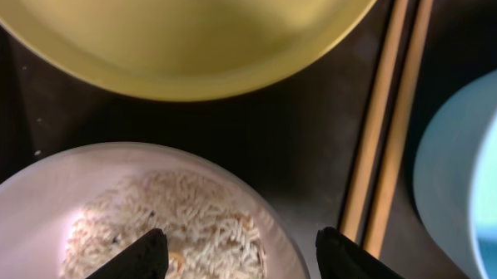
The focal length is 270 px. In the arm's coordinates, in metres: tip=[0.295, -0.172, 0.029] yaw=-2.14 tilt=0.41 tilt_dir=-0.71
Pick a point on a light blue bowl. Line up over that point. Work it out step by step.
Light blue bowl: at (459, 168)
Going straight down, the gripper lands at: (234, 216)
Error right in the picture: about 0.076 m
Error up in the picture: about 0.026 m
Picture right, in the arm's axes = (cos(yaw), sin(yaw)) = (cos(-2.14), sin(-2.14)) = (-0.539, -0.842)
Picture up, in the arm's axes = (-sin(yaw), cos(yaw)) = (0.842, -0.539)
Move = error right * picture right + error up * picture up = 0.076 * (-0.539, -0.842) + 0.026 * (0.842, -0.539) = (-0.019, -0.078) m
Target = tip + move = (0.295, -0.172) + (-0.019, -0.078) = (0.276, -0.250) m
Distance to move = sqrt((-0.019)^2 + (-0.078)^2) = 0.080 m
Lined up before the move (within 0.02 m)? 0.080 >= 0.02, so no
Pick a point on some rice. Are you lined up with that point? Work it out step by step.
Rice: at (176, 201)
Going straight down, the gripper lands at: (234, 216)
Error right in the picture: about -0.027 m
Error up in the picture: about 0.007 m
Picture right, in the arm's axes = (cos(yaw), sin(yaw)) = (cos(-2.14), sin(-2.14)) = (-0.539, -0.842)
Picture up, in the arm's axes = (-sin(yaw), cos(yaw)) = (0.842, -0.539)
Move = error right * picture right + error up * picture up = -0.027 * (-0.539, -0.842) + 0.007 * (0.842, -0.539) = (0.020, 0.019) m
Target = tip + move = (0.295, -0.172) + (0.020, 0.019) = (0.315, -0.153) m
Distance to move = sqrt(0.020^2 + 0.019^2) = 0.028 m
Lined up (within 0.02 m)? 0.028 >= 0.02, so no
